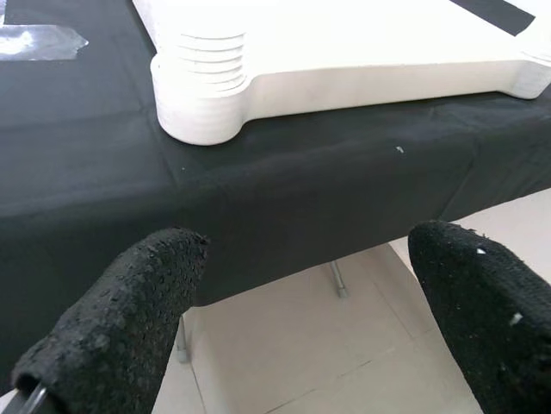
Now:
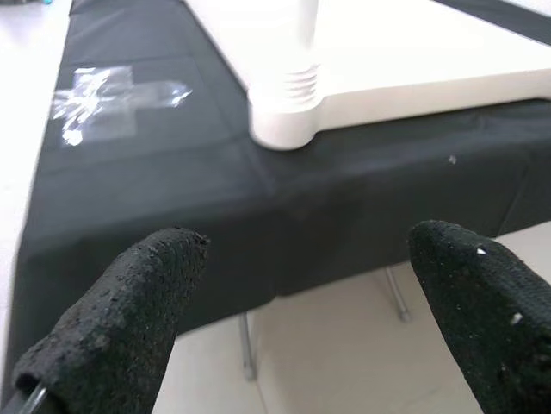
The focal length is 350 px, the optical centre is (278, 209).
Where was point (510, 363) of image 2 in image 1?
on the gripper
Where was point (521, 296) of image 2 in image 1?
on the gripper
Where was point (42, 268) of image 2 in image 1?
out of view
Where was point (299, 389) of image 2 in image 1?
[232, 369]
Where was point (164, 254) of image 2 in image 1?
on the gripper
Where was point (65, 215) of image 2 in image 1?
out of view
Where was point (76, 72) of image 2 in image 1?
out of view
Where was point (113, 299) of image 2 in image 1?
on the gripper
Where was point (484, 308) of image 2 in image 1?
on the gripper
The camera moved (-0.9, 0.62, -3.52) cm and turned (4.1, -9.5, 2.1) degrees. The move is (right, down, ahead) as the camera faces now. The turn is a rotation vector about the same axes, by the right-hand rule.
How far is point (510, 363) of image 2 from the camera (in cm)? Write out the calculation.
Match in image 1: it moves with the camera, so can't triangulate
Depth ≈ 6.2 cm
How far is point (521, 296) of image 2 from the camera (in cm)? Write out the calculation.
Match in image 1: it moves with the camera, so can't triangulate
Depth ≈ 6.3 cm
